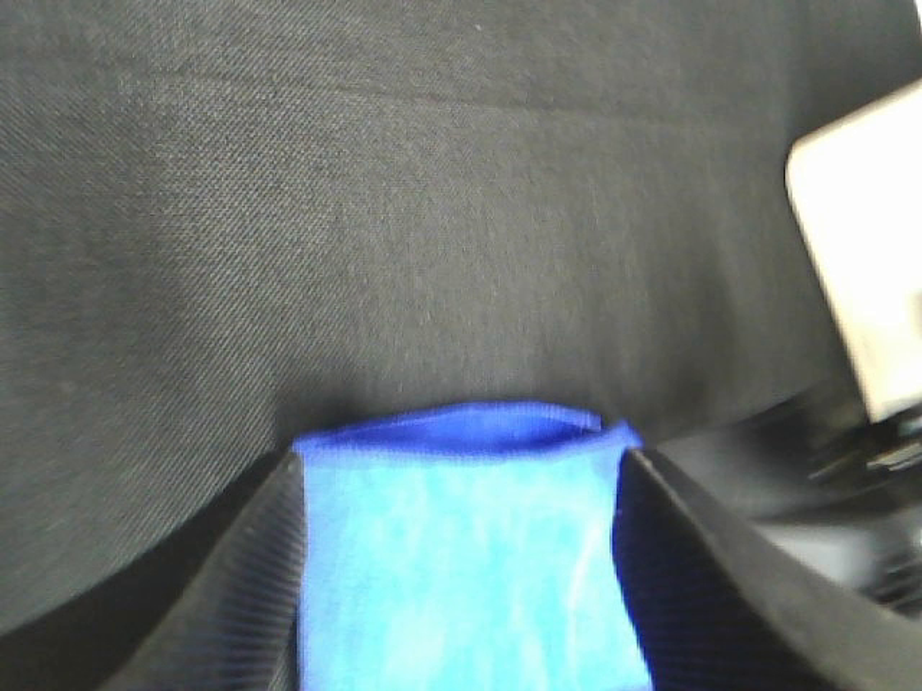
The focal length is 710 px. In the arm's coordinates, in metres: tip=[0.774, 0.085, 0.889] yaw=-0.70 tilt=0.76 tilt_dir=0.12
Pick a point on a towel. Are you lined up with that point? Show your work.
Towel: at (461, 563)
Going straight down, the gripper lands at: (199, 461)
Offset right in the image ≈ 0.103 m
Offset up in the image ≈ -0.043 m
Image right, in the arm's axes = (cos(yaw), sin(yaw)) = (cos(-0.70), sin(-0.70)) = (0.765, -0.644)
Image up, in the arm's axes = (-sin(yaw), cos(yaw)) = (0.644, 0.765)
Move = offset right · image right + offset up · image up = 0.103 · (0.765, -0.644) + (-0.043) · (0.644, 0.765) = (0.051, -0.099) m
Goal = tip + move = (0.774, 0.085) + (0.051, -0.099) = (0.825, -0.014) m
Length of the move = √(0.051² + (-0.099)²) = 0.111 m
Lined up (within 0.02 m)? 0.111 ≥ 0.02, so no
